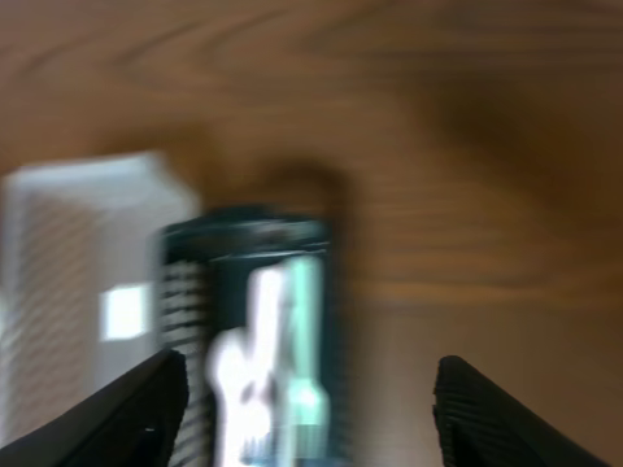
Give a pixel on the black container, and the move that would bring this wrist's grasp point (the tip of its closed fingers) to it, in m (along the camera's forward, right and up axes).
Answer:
[175, 299], offset (0.238, -0.106, -0.018)

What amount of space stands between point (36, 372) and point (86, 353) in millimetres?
53

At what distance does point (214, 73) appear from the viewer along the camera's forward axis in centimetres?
41.0

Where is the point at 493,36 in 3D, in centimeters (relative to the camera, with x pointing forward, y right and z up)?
(37.0, 16.1, 17.4)

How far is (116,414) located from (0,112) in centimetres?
51.4

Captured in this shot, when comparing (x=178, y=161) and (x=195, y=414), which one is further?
(x=178, y=161)

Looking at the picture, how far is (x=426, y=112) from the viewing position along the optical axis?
0.370 metres

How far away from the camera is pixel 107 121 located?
42.2 centimetres

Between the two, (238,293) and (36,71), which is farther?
(36,71)

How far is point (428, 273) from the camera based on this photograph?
350 millimetres

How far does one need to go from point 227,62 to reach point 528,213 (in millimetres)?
307

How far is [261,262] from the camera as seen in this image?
36.8 cm

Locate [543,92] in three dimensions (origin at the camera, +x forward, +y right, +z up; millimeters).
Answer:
(356, 197, 119)

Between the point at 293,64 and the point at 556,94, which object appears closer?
the point at 556,94

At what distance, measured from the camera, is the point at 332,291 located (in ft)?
1.176

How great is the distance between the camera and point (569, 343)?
325 millimetres

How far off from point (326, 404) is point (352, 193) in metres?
0.177

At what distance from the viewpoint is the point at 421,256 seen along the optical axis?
35.3 centimetres
